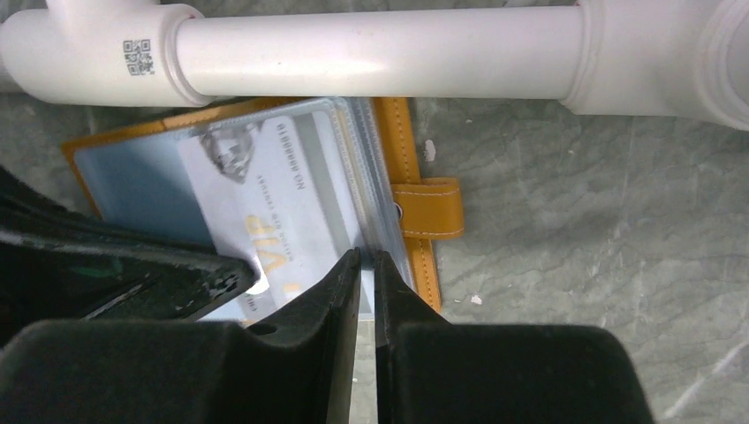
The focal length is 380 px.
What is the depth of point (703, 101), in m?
0.082
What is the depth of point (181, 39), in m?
0.120
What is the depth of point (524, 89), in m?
0.109
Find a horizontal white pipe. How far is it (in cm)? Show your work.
Position in the image: (472, 52)
Edges: (177, 53), (580, 53)
Span in the image = 580 - 177 = 403 px
Physical span ≈ 11.9 cm
Distance = focal length · physical span / span in the image = 380 · 11.9 / 403 = 11.2 cm
